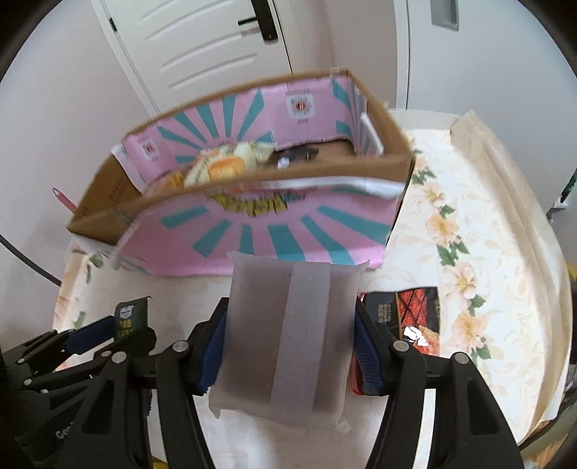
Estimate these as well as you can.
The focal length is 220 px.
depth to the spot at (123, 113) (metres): 0.716
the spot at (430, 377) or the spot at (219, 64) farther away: spot at (219, 64)
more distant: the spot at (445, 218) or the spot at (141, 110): spot at (141, 110)
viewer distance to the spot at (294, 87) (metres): 0.191
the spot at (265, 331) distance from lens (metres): 0.093
